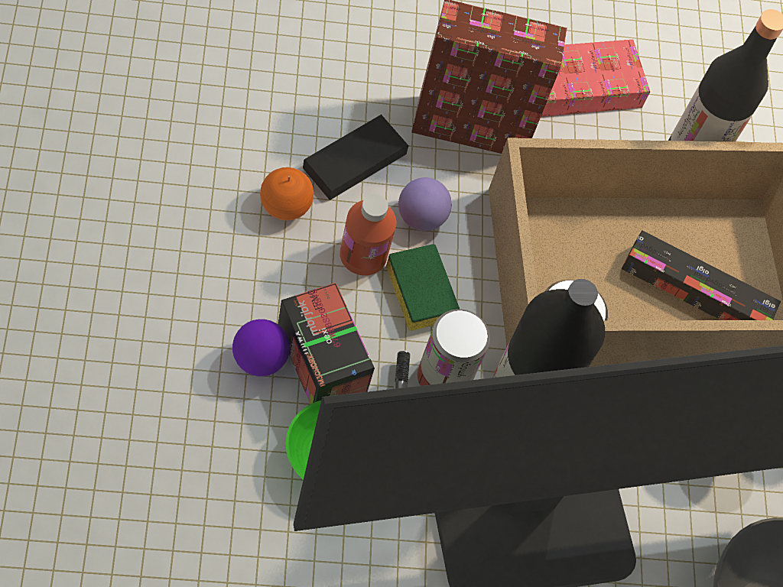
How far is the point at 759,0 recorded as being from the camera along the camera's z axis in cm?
200.5

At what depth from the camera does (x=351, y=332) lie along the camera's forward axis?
1.594m

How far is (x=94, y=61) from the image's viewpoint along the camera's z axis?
180.5 cm

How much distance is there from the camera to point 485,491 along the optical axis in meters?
1.454

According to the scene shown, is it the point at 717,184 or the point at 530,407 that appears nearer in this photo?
the point at 530,407

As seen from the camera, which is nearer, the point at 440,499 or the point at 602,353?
the point at 440,499

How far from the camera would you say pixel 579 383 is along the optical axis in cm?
121.6

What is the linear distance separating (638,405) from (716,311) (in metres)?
0.479

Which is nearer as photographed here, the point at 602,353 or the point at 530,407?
the point at 530,407

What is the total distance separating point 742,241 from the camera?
71.18 inches

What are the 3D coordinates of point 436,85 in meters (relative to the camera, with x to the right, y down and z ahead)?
(0.056, -0.258, 1.721)

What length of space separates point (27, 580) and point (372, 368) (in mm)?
439

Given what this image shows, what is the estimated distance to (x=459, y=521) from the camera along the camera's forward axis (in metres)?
1.575

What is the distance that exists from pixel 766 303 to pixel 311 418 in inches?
23.02

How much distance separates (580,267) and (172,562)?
0.626 metres

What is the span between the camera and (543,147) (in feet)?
5.550

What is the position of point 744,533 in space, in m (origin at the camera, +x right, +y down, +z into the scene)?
(0.396, 0.269, 1.558)
